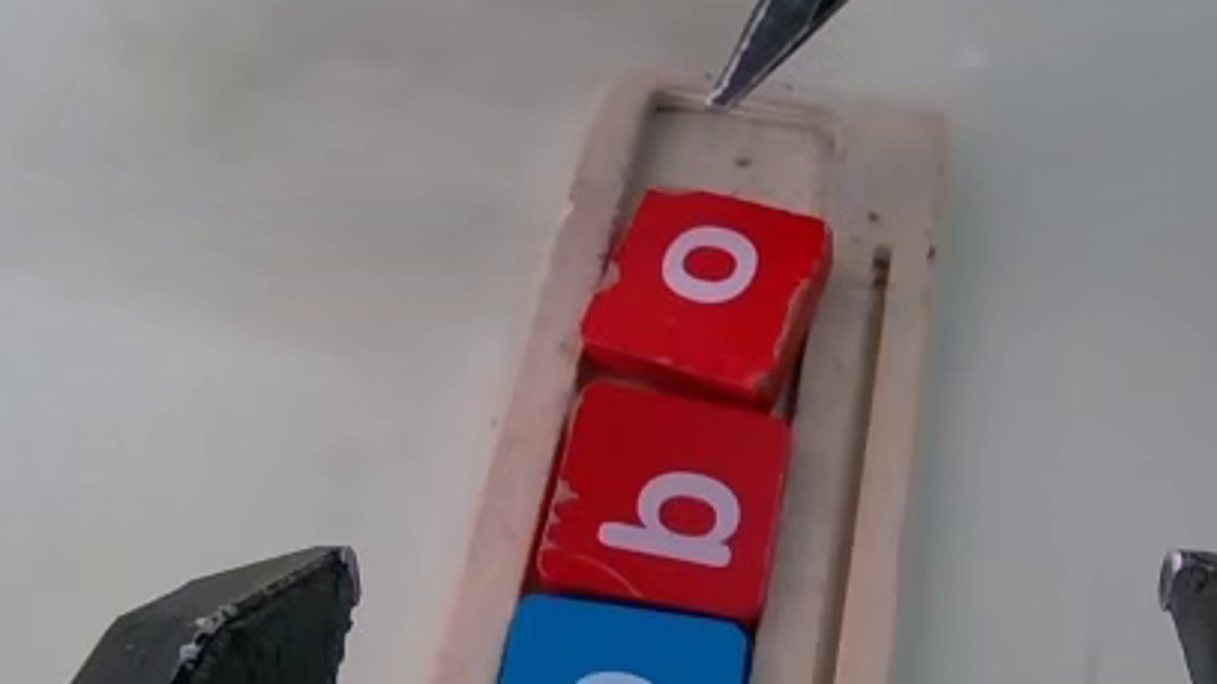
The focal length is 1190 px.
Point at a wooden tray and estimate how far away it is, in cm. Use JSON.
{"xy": [846, 160], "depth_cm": 20.0}
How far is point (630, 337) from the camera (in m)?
0.174
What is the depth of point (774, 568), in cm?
16.4
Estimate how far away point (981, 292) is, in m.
0.191
